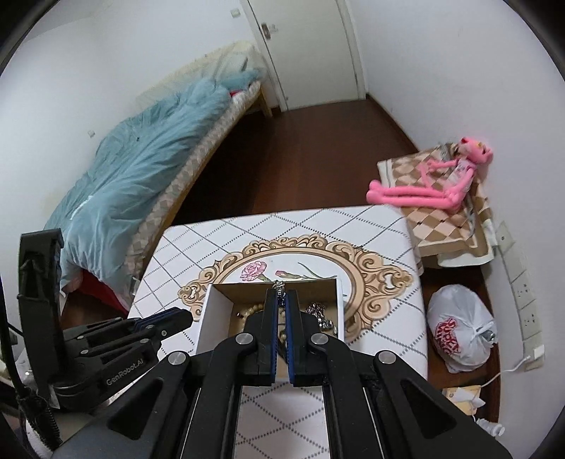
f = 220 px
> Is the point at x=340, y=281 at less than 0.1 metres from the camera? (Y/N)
N
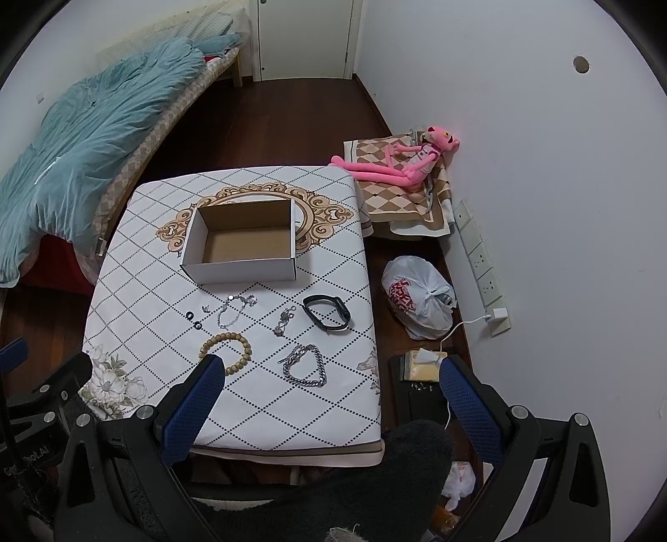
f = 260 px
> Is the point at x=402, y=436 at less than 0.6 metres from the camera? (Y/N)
Y
